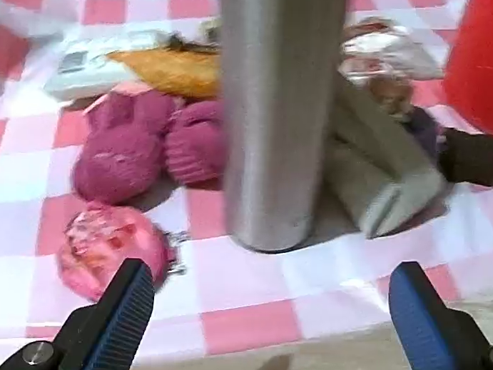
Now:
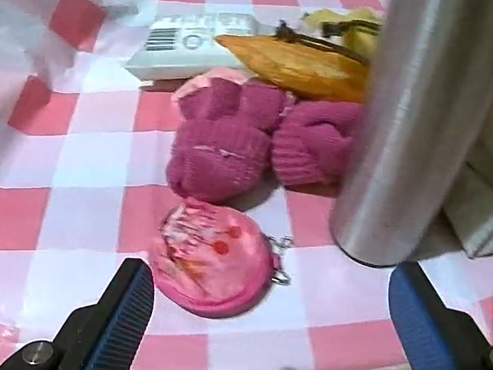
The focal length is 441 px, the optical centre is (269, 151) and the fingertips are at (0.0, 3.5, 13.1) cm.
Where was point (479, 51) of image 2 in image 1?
[306, 34]
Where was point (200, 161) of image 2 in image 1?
[97, 167]
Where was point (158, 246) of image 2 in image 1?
[65, 246]
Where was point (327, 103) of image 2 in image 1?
[208, 103]
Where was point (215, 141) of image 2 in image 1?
[112, 148]
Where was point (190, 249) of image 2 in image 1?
[89, 246]
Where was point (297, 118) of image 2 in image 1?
[182, 120]
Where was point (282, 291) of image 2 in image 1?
[178, 280]
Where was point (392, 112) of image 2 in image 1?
[243, 104]
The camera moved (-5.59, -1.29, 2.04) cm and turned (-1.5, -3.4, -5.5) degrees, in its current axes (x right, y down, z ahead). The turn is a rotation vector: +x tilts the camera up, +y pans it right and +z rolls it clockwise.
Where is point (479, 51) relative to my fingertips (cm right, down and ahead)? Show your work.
In image 1: (306, 34)
Lens distortion: too large to triangulate
Depth ~ 15.2 cm
Right of the camera ~ 8.0 cm
Down from the camera ~ -3.8 cm
Offset = (right, down, depth) - fingertips = (8.0, -3.8, 15.2) - (0.0, 3.5, 13.1) = (8.0, -7.3, 2.1) cm
Between the fingers? no
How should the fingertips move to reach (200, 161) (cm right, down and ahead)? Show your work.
In image 1: (97, 167)
Lens distortion: too large to triangulate
Depth ~ 26.4 cm
Right of the camera = (x - centre x) * depth / focal length = (200 - 269) * 26.4 / 441 = -4.1 cm
Down from the camera = (y - centre y) * depth / focal length = (161 - 151) * 26.4 / 441 = 0.6 cm
Offset = (right, down, depth) - fingertips = (-4.1, 0.6, 26.4) - (0.0, 3.5, 13.1) = (-4.1, -2.9, 13.3) cm
Between the fingers? no
